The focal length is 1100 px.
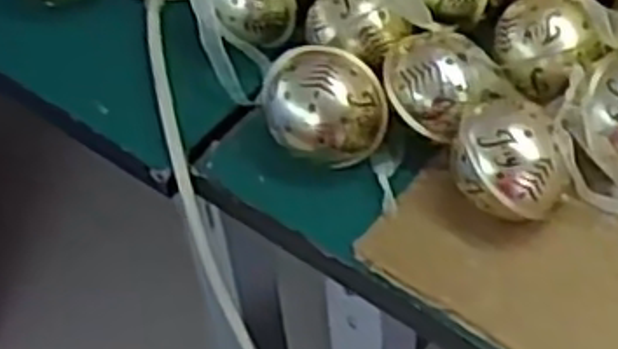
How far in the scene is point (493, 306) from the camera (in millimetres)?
497

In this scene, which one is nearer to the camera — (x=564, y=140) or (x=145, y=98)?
(x=564, y=140)

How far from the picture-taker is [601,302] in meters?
0.493

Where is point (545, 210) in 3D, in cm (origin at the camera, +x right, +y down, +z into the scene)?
(10.9, 1.7, 50.0)

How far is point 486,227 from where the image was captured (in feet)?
1.736

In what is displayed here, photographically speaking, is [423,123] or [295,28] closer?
[423,123]

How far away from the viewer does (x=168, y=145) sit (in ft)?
1.877

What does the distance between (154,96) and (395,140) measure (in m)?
0.131

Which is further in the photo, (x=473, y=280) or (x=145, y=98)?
(x=145, y=98)

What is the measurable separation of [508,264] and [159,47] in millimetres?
230

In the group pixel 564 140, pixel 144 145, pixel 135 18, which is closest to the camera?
pixel 564 140

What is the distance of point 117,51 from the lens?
624mm

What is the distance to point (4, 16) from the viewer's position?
0.643 m

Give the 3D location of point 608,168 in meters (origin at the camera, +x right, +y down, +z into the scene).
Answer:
(0.141, -0.003, 0.508)

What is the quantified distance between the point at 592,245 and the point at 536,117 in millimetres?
69

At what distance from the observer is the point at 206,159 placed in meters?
0.571

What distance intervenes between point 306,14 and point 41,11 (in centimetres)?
16.1

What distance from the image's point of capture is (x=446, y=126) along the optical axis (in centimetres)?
52.9

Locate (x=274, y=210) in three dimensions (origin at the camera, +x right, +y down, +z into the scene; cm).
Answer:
(-1.7, 1.8, 54.3)

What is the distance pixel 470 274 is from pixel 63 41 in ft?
0.901

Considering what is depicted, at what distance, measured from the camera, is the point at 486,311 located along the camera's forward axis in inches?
19.45

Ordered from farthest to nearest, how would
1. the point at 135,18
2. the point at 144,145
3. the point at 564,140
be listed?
the point at 135,18 → the point at 144,145 → the point at 564,140

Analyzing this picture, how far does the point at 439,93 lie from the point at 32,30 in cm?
24.9
